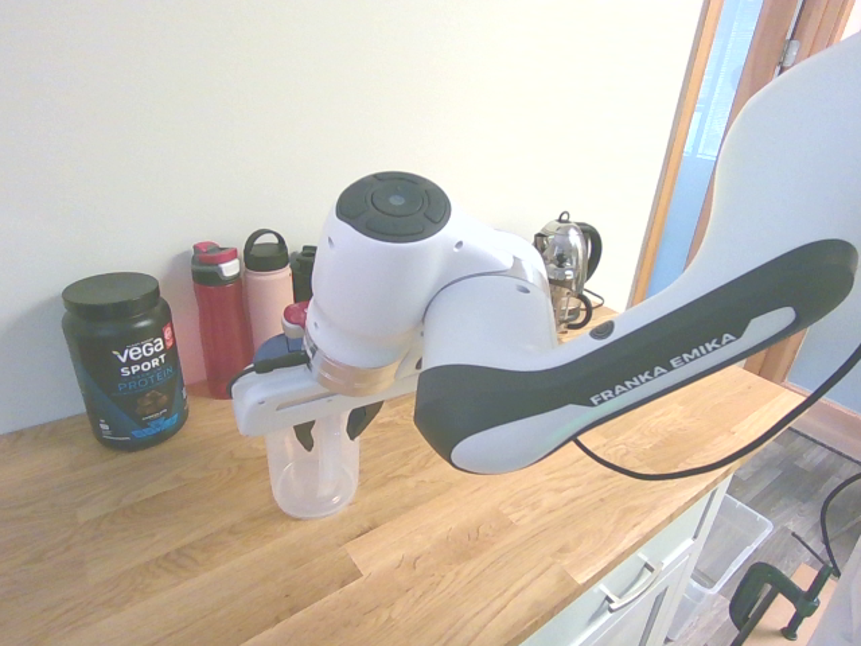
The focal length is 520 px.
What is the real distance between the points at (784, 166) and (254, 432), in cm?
42.5
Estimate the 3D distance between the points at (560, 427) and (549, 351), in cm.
4.5
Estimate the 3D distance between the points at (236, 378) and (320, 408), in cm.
9.2
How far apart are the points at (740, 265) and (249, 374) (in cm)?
33.9
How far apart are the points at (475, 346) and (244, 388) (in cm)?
20.8
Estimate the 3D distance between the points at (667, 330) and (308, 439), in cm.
38.4
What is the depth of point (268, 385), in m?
0.421
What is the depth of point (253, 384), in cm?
42.0
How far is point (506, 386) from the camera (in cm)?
30.0
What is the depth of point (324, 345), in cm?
39.0
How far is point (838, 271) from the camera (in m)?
0.252
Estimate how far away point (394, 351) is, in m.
0.398
